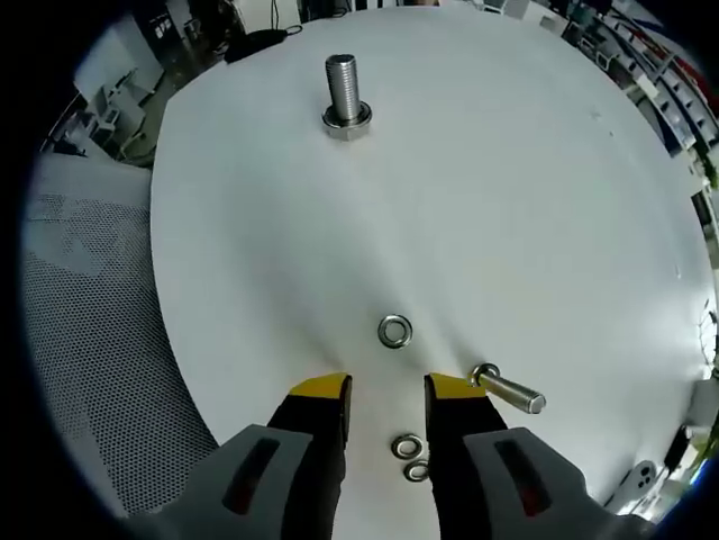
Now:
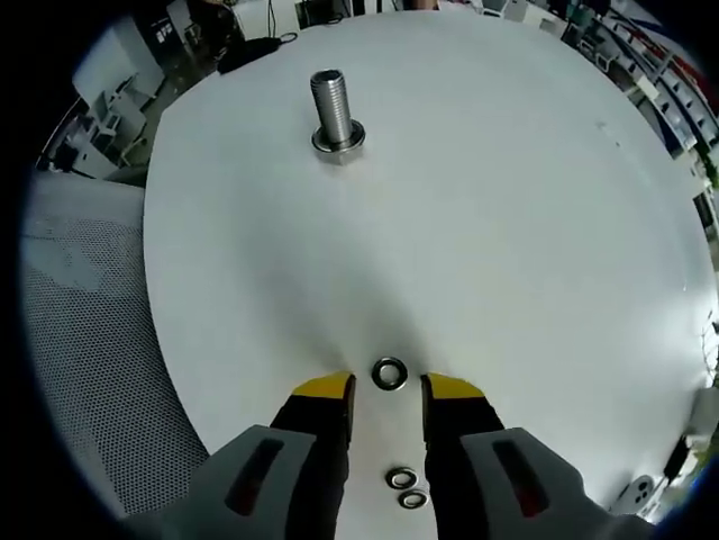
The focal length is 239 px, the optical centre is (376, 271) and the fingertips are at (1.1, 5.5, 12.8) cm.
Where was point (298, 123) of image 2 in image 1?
[307, 104]
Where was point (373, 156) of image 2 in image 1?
[378, 135]
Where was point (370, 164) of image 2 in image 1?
[375, 142]
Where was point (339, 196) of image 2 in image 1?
[346, 174]
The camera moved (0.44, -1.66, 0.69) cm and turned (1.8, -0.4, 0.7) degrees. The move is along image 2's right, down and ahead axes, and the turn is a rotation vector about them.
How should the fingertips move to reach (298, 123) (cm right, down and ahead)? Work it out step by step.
Same point in image 1: (307, 104)
Lens distortion: too large to triangulate
Depth by eye ~ 16.6 cm
Right of the camera ~ -6.7 cm
Down from the camera ~ -12.6 cm
From the fingertips = (right, down, depth) - fingertips = (-6.7, -12.6, 16.6) - (1.1, 5.5, 12.8) = (-7.8, -18.1, 3.8) cm
Is that point where the fingertips would close? no
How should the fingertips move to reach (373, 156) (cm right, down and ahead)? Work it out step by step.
Same point in image 1: (378, 135)
Lens distortion: too large to triangulate
Depth by eye ~ 15.3 cm
Right of the camera ~ -0.2 cm
Down from the camera ~ -8.0 cm
From the fingertips = (right, down, depth) - fingertips = (-0.2, -8.0, 15.3) - (1.1, 5.5, 12.8) = (-1.3, -13.5, 2.5) cm
Is that point where the fingertips would close? no
